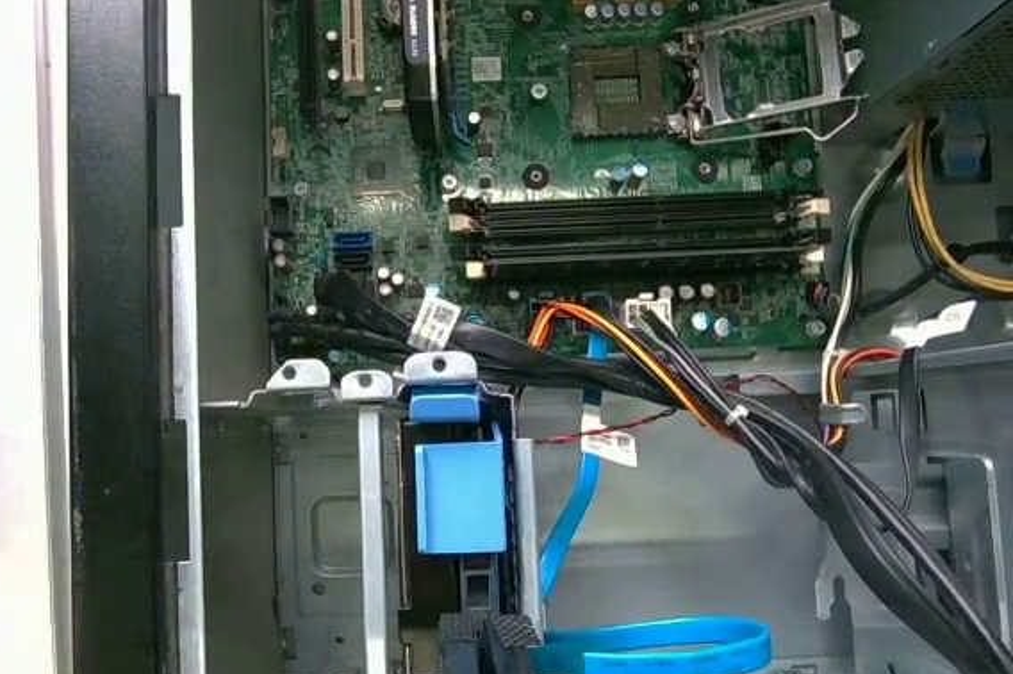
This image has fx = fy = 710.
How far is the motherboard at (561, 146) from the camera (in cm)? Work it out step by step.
Physical size ≈ 24.0 cm
Edges: (270, 146), (814, 146)
Size in the image = 814 - 270 = 544 px
Depth = focal length · physical size / size in the image = 710 · 24.0 / 544 = 31.3 cm
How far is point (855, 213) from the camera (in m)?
0.30
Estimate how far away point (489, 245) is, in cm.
30.7
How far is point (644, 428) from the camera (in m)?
0.32
